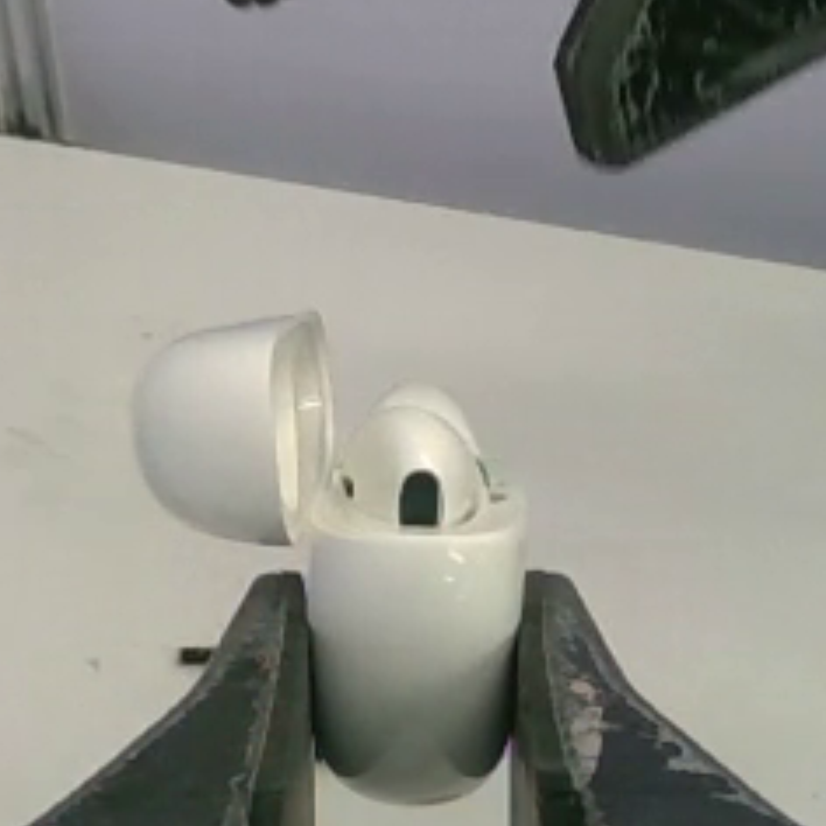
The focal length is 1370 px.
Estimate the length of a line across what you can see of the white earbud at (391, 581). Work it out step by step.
Actual size ≈ 4.8 cm
Edge pixels: (232, 330), (501, 753)
Size in the image = √((501 − 232)² + (753 − 330)²) = 501 px
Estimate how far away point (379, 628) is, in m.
0.118
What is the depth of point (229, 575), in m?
0.534
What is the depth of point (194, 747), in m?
0.097
